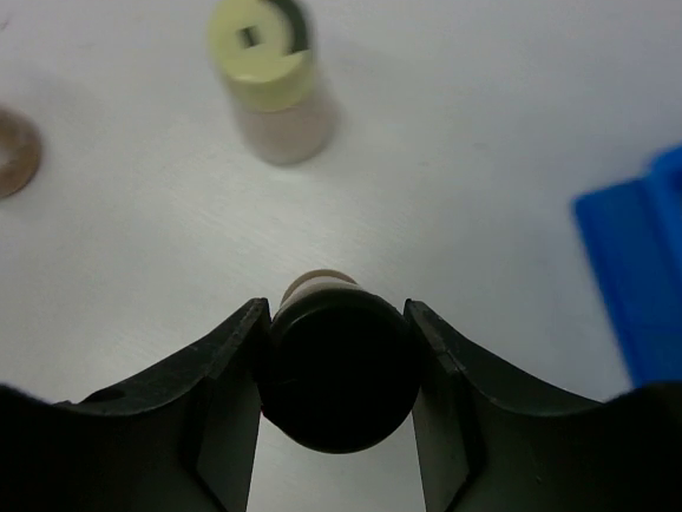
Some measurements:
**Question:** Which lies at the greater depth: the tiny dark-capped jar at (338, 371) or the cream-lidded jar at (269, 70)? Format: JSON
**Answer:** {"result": "cream-lidded jar"}

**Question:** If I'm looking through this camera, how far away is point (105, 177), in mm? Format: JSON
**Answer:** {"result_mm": 300}

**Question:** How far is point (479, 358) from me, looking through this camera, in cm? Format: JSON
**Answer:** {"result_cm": 9.5}

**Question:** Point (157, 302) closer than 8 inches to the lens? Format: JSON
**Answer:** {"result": false}

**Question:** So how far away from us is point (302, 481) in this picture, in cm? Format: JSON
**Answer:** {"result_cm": 28.7}

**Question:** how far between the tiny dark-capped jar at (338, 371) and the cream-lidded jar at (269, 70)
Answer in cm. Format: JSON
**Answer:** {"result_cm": 14.0}

